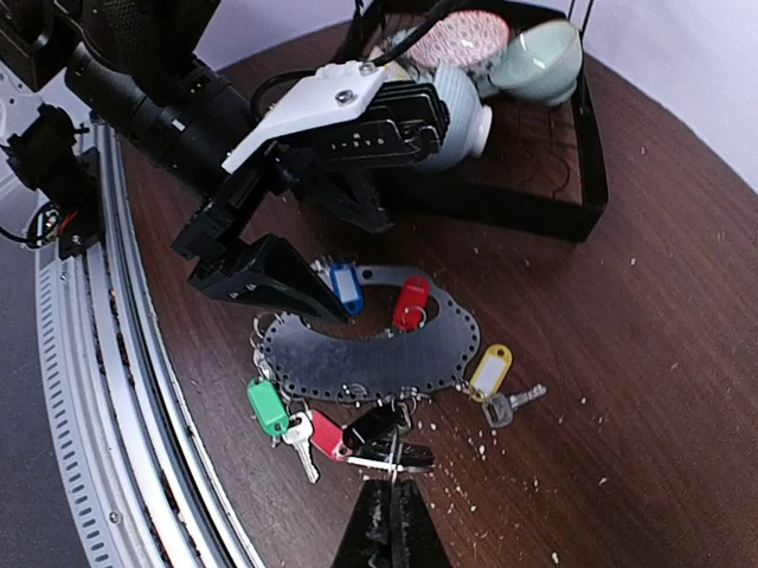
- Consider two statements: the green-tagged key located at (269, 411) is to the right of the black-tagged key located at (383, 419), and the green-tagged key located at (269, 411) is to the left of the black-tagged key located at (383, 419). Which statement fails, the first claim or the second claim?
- the first claim
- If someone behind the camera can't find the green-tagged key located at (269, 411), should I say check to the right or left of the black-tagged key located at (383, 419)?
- left
